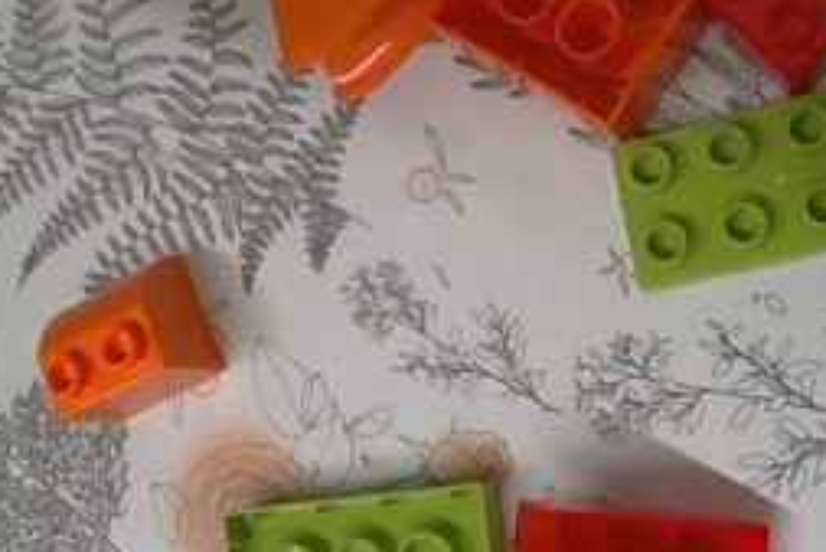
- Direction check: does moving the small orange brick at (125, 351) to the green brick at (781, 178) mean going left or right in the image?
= right
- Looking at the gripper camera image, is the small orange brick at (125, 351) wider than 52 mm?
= no
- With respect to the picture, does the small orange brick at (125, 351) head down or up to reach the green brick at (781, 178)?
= up
